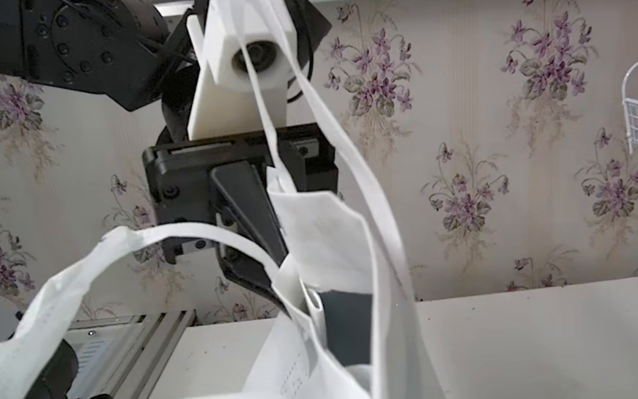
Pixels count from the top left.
Query: is the camera less than 90 cm away from the spot at pixel <72, 244>
True or false?
Result: true
Query: State how much farther from the camera the spot at pixel <51, 172> is than the spot at pixel <572, 349>. Measure in centimetres. Digits only.
Result: 18.0
Query: Is the spot at pixel <94, 80> further back in the scene than the spot at pixel <244, 224>? True or false?
Result: true
Query: Estimate how far from the lens the spot at pixel <423, 37> is. Measure in centimetres. Digits only.
Result: 63.5
Query: Need depth of the spot at pixel <414, 201> from the camera. Measure in centimetres. Digits only.
Result: 69.3
Query: How far do you reckon the spot at pixel <423, 37> is from the spot at pixel <414, 201> in centimetres? Digits only.
Result: 20.0
